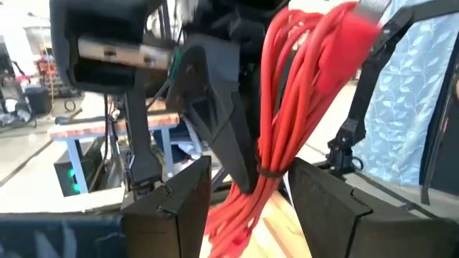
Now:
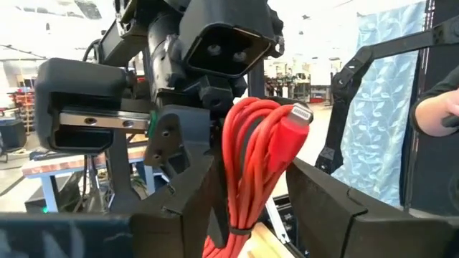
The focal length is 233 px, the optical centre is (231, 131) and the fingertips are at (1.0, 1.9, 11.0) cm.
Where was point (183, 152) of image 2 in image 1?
[208, 94]
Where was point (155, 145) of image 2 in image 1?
[178, 85]
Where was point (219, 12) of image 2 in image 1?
out of view
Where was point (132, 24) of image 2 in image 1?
out of view
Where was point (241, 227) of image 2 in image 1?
[273, 169]
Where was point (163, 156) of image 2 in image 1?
[186, 99]
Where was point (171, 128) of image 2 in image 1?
[196, 66]
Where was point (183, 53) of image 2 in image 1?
out of view
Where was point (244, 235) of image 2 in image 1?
[276, 179]
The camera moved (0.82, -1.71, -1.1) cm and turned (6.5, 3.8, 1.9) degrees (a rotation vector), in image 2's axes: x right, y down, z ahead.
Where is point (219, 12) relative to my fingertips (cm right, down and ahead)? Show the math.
Match in image 1: out of view, so can't triangulate
Depth ≈ 12.8 cm
Right of the camera = (x - centre x) * depth / focal length = (219 - 231) * 12.8 / 233 = -0.7 cm
Down from the camera = (y - centre y) * depth / focal length = (12 - 131) * 12.8 / 233 = -6.5 cm
From the fingertips = (right, down, depth) - fingertips = (-0.7, -6.5, 12.8) - (1.0, 1.9, 11.0) = (-1.7, -8.4, 1.8) cm
Between the fingers? no
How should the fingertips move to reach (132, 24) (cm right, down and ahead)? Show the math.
Match in image 1: out of view, so can't triangulate
Depth ≈ 22.9 cm
Right of the camera = (x - centre x) * depth / focal length = (132 - 231) * 22.9 / 233 = -9.7 cm
Down from the camera = (y - centre y) * depth / focal length = (24 - 131) * 22.9 / 233 = -10.5 cm
From the fingertips = (right, down, depth) - fingertips = (-9.7, -10.5, 22.9) - (1.0, 1.9, 11.0) = (-10.7, -12.4, 11.9) cm
Between the fingers? no
